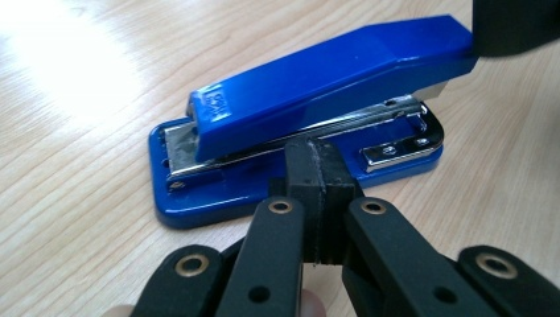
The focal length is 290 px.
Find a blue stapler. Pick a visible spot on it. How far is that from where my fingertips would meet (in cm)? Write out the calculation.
Where the fingertips would meet: at (305, 163), depth ≈ 11.2 cm
Blue stapler: at (341, 93), depth ≈ 9.8 cm
Forward = object depth - fingertip depth = 9.8 - 11.2 = -1.4 cm
Right of the fingertips ≈ 1.1 cm
Down from the fingertips ≈ -2.4 cm
Total distance = sqrt(forward^2 + right^2 + down^2) = sqrt((-1.4)^2 + 1.1^2 + (-2.4)^2) = 3.0 cm
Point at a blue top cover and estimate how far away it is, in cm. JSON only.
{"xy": [390, 58], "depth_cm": 9.8}
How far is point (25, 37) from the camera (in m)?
0.173
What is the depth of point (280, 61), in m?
0.108
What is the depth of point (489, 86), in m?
0.180
